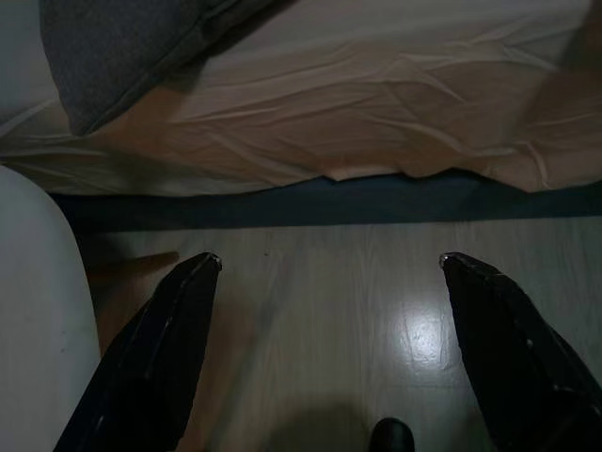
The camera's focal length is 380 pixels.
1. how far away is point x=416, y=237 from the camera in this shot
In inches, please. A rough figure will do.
Roughly 28 inches
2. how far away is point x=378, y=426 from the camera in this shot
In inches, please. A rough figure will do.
Roughly 26 inches
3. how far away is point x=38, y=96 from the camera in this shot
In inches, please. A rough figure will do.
Roughly 16 inches
